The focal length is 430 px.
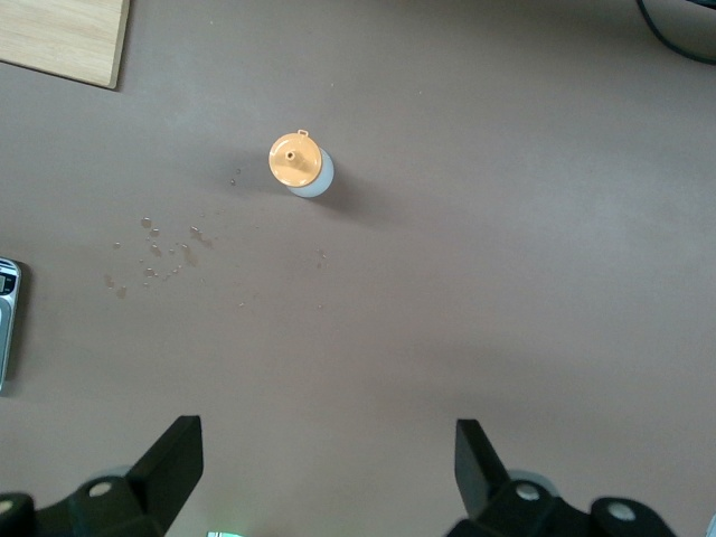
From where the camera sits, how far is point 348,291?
621 mm

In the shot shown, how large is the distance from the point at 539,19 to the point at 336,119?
302mm

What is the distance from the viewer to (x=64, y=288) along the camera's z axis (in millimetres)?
612

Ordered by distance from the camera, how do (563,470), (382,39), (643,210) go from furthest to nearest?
(563,470) → (643,210) → (382,39)

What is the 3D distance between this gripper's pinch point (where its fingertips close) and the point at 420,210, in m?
0.475

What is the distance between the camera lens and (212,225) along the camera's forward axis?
23.75 inches

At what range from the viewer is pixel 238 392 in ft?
2.098

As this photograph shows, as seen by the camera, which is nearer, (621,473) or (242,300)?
(242,300)

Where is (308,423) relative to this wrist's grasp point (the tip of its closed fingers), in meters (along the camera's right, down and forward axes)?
(-0.068, 0.170, 0.485)

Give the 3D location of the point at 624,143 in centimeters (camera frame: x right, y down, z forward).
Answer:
(36.9, -17.7, 59.9)

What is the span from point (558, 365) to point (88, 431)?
71.1 centimetres

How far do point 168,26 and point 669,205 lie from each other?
73.3 cm

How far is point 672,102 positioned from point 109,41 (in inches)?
29.83

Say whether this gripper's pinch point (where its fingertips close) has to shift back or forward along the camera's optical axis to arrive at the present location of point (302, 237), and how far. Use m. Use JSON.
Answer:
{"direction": "forward", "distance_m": 0.445}

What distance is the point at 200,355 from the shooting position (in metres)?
0.630

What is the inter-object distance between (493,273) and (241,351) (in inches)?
15.10

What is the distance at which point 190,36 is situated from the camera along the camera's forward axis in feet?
1.856

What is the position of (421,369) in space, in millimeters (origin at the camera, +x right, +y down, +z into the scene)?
(89, 147, 641)

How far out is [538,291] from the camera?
628 mm

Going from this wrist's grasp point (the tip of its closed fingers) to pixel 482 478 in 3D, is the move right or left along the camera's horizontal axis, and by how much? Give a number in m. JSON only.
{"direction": "right", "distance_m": 0.043}

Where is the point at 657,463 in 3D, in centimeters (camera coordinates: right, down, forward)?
(46.4, 30.3, 67.1)

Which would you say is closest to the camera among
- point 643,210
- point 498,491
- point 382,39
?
point 498,491

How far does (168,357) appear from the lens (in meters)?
0.630

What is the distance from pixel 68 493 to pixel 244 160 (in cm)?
57.5

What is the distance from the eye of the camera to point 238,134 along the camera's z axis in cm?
58.6

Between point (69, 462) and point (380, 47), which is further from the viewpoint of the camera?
point (69, 462)
